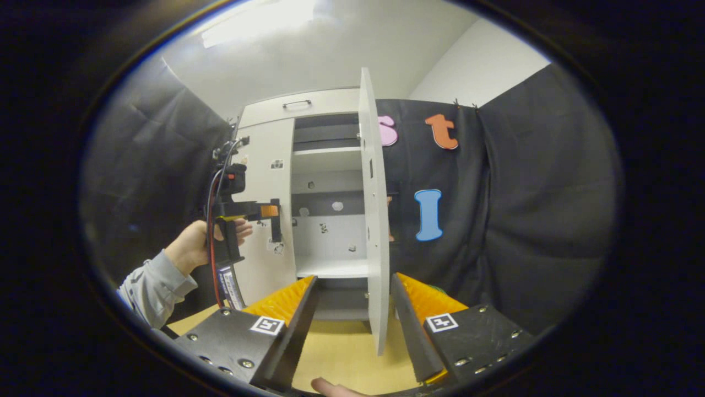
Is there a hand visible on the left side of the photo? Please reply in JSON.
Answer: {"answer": "yes"}
Q: distance between point (327, 300) and the point located at (308, 111)? [centimeters] Number only.
Answer: 89.4
Find the depth of the point located at (308, 111). [centimeters] Number only.
Answer: 56.6
How much distance separates the camera from point (327, 300)? [centimeters] Number only.
Answer: 67.6
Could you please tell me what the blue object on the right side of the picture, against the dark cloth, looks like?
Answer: It looks like a blue letter I.
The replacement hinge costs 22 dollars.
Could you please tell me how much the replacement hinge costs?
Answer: The replacement hinge costs 22 dollars.
Between point (372, 167) and point (261, 111), what's the distance? [centimeters] Number only.
Answer: 58.2
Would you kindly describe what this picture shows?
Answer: A fisheye view shows a gripper's two jaws in front of a white cabinet with an open door, with a person's hand at a device on the left and colourful letters on dark cloth to the right.
